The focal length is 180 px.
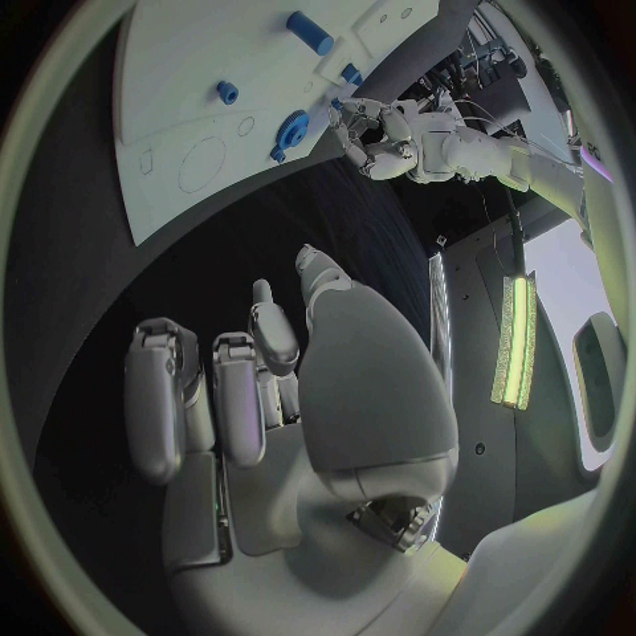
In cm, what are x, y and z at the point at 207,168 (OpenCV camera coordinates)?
(-12.6, -14.2, 16.3)

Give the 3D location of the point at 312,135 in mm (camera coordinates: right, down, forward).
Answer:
(-2, -305, 300)

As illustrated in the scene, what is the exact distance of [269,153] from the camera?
24.1 cm

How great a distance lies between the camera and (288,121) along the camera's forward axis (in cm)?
19.7

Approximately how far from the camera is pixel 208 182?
18.4 cm

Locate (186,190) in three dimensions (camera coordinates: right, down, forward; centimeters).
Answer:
(-15.0, -12.1, 15.9)

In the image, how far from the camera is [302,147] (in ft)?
1.048

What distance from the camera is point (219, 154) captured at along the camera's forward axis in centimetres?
15.9

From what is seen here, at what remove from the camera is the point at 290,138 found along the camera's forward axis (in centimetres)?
22.3

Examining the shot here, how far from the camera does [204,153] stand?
0.140 m

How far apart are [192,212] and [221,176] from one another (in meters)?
0.080

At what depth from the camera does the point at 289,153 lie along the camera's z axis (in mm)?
299

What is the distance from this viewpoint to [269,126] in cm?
18.4
